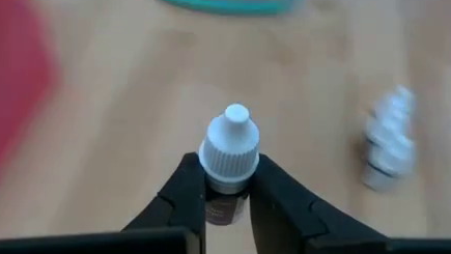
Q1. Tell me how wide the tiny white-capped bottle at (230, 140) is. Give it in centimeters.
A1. 1.5 centimetres

